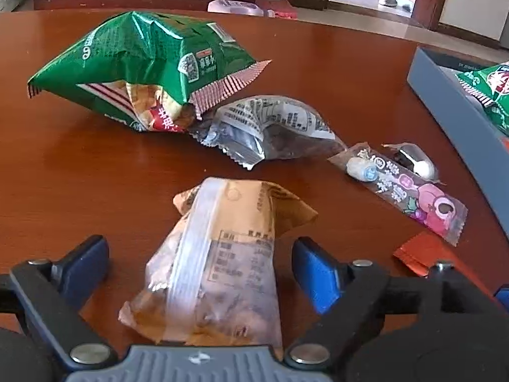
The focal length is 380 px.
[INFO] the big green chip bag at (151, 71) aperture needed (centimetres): 7.1
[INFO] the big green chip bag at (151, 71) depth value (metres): 0.206
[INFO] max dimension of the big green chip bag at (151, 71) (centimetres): 12.3
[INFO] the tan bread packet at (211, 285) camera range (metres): 0.111
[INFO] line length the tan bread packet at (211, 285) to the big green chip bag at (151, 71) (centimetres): 13.3
